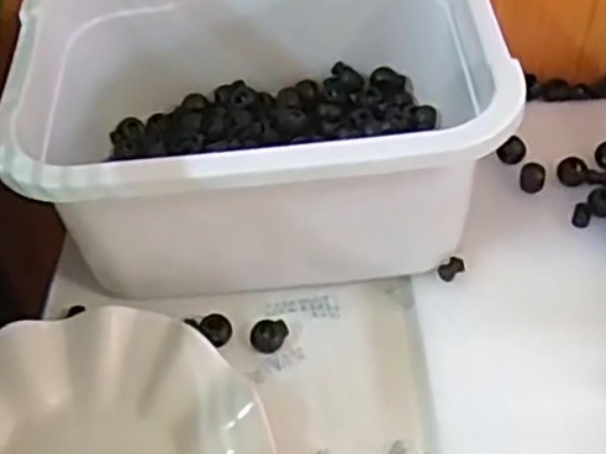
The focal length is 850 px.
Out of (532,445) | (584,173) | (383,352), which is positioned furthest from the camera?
(584,173)

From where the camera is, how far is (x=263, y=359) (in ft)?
1.473

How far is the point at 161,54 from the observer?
53.7 centimetres

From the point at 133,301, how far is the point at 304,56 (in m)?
0.193

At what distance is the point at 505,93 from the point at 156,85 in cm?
24.9

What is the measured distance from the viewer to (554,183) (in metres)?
0.506

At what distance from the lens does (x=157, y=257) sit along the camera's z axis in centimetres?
45.4

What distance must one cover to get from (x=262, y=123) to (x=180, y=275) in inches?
4.45

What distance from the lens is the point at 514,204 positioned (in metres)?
0.498

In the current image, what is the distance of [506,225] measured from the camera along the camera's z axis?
486 mm

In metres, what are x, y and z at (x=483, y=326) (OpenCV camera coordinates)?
(0.094, 0.052, 0.450)

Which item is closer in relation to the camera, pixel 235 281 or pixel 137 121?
pixel 235 281

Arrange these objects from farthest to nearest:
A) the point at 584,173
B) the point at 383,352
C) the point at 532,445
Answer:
the point at 584,173 → the point at 383,352 → the point at 532,445

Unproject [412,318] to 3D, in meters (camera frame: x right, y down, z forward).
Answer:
(0.059, 0.049, 0.463)

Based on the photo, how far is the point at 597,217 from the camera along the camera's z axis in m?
0.490

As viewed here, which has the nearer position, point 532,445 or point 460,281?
point 532,445

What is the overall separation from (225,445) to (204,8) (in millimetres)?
262

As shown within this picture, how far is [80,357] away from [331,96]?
22.7 cm

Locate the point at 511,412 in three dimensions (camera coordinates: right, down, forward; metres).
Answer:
(0.101, 0.090, 0.419)

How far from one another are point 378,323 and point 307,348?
0.041m

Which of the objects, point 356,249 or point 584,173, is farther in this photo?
point 584,173

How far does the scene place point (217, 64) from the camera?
547 millimetres

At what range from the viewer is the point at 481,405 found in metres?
0.423
